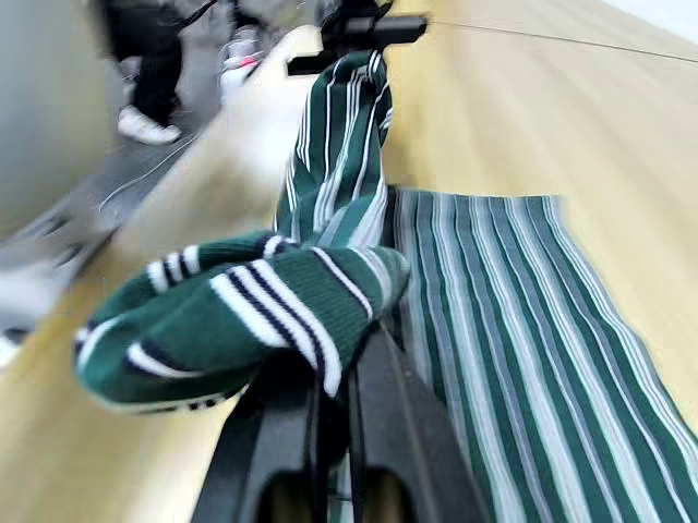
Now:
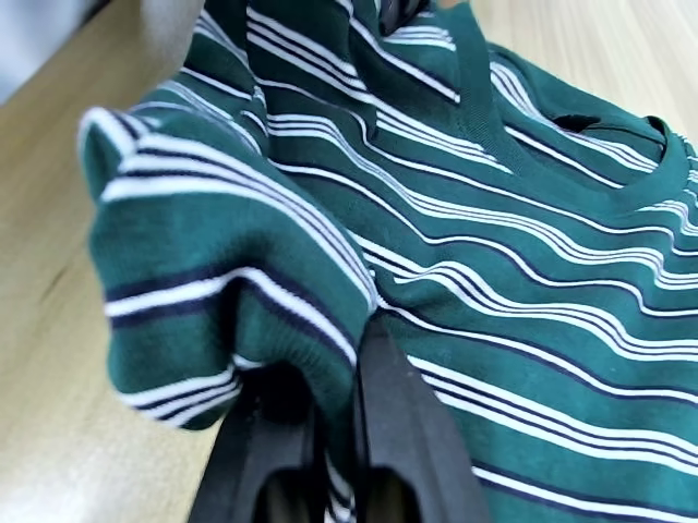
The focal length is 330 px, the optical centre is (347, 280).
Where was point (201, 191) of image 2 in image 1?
moved
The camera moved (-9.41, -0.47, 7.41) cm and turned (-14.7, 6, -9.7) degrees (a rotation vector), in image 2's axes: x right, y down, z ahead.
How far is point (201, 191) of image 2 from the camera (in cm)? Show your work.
In image 1: it moved, so can't triangulate
Depth by eye ~ 5.3 cm
